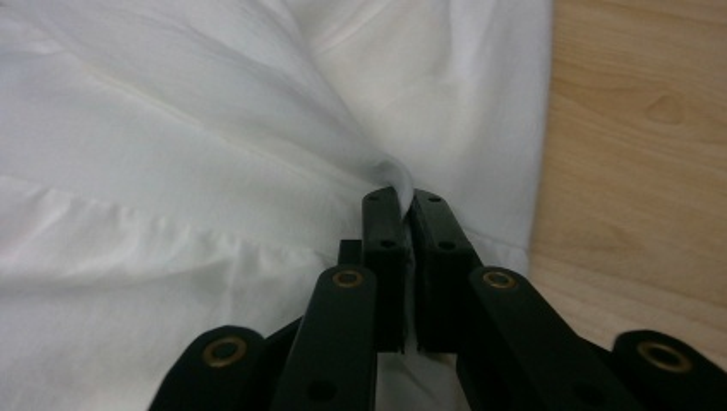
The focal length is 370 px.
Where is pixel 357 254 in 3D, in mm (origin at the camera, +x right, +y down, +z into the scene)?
(-1, 11, 84)

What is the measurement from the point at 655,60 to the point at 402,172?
0.120 m

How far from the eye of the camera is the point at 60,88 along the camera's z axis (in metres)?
0.167

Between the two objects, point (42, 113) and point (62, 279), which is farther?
point (42, 113)

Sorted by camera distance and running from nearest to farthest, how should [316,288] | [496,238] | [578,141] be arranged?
[316,288], [496,238], [578,141]

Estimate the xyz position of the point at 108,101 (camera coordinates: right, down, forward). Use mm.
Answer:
(-112, -46, 163)

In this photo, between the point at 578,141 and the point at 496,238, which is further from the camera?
the point at 578,141

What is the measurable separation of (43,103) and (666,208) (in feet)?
0.804

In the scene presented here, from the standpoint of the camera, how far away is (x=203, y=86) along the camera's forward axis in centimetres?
14.7

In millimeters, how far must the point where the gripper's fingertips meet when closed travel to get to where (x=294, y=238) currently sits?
29

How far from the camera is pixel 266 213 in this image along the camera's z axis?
11.7cm

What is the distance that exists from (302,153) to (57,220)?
0.089 metres

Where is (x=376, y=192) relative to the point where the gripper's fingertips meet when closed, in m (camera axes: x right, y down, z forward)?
(-0.005, -0.010, -0.012)

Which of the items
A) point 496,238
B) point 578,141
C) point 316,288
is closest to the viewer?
point 316,288

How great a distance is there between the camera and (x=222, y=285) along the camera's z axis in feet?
0.337

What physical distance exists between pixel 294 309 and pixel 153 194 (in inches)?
2.98

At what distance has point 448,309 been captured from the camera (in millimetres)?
76

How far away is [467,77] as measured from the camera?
12.8 centimetres

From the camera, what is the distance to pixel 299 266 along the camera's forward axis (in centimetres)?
10.1

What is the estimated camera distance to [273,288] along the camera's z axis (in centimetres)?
9.9

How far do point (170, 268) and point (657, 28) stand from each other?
20.8 cm

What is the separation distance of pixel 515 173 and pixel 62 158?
0.555 ft

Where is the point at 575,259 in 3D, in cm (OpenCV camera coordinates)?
(6.2, 1.6, 10.9)

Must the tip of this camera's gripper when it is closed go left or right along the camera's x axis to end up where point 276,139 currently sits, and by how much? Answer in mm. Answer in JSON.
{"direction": "left", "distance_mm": 38}

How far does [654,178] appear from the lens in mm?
121

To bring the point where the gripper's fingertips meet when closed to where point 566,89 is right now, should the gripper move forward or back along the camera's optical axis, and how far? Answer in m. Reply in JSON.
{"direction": "forward", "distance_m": 0.027}

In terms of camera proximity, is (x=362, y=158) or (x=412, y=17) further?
(x=412, y=17)
